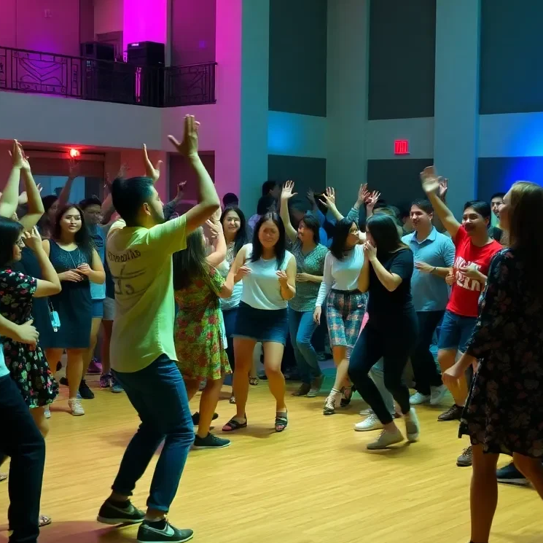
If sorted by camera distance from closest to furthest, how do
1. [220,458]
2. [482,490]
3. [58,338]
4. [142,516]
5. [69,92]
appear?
[482,490], [142,516], [220,458], [58,338], [69,92]

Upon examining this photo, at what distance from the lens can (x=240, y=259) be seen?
6.78 m

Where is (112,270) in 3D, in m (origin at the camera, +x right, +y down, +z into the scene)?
(-0.71, 0.00, 4.09)

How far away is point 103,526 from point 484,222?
319 cm

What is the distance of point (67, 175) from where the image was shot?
15209 mm

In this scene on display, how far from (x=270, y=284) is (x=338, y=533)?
250 centimetres

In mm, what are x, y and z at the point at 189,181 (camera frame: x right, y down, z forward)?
(-1331, -1462, 14693)

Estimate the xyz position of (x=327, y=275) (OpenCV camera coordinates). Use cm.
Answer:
(46, 3, 747)

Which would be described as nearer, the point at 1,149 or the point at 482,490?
the point at 482,490

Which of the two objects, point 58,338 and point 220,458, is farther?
point 58,338

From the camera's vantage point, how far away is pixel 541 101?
481 inches

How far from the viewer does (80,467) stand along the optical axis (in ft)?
18.3

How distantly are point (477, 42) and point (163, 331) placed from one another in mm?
9841

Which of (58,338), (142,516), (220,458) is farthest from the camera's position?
(58,338)

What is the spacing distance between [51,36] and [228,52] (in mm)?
4129

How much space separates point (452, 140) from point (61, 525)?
9.67 metres

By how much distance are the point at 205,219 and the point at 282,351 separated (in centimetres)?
287

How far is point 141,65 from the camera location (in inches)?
562

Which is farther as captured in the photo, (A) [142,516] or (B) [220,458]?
(B) [220,458]

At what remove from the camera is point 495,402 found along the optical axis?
3617 mm

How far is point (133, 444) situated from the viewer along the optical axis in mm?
4324

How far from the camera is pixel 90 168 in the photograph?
50.7ft

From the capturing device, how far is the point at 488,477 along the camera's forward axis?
3656 mm
